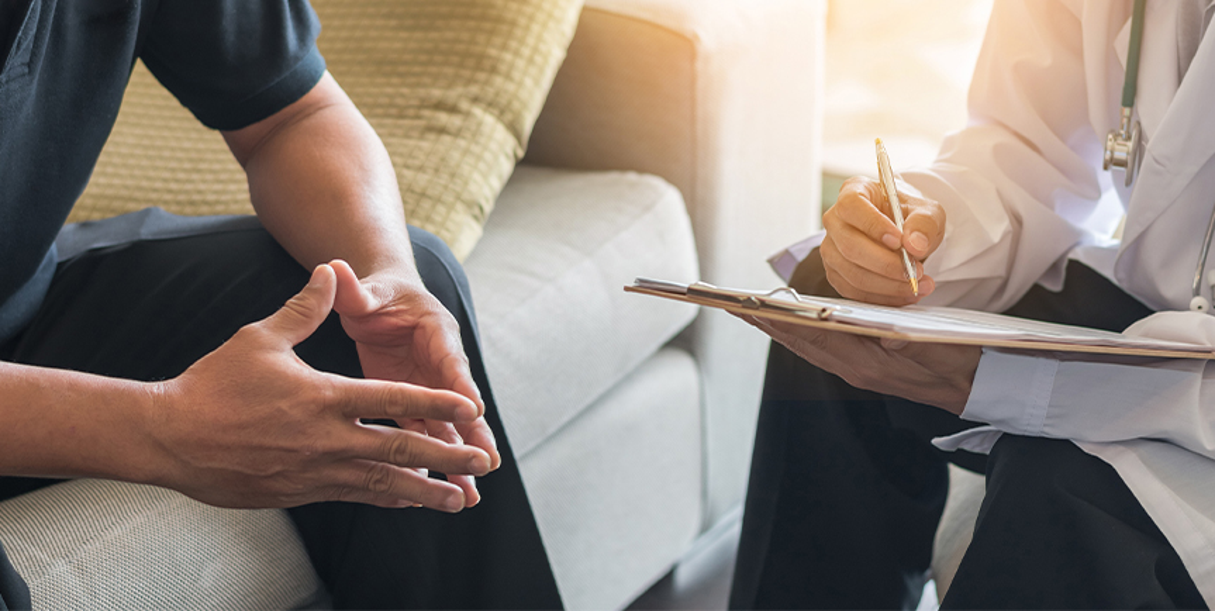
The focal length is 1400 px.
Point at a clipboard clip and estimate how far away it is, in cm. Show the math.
Pixel: (763, 300)
Edge pixels: (687, 289), (842, 309)
Size in pixels = sqrt((842 - 687)^2 + (309 - 289)^2) = 156 px
Real size: about 9.9 cm
Depth = focal length * real size / size in pixels = 1400 * 9.9 / 156 = 88.8 cm
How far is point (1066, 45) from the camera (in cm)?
119.7
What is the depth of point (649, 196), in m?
1.529
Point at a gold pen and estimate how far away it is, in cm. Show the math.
Pixel: (894, 210)
Edge pixels: (877, 138), (917, 296)
Size in pixels = sqrt((917 - 877)^2 + (296 - 138)^2) = 163 px
Real size: about 12.2 cm
Depth = focal length * real size / size in pixels = 1400 * 12.2 / 163 = 104.8 cm
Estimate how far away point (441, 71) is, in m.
1.455
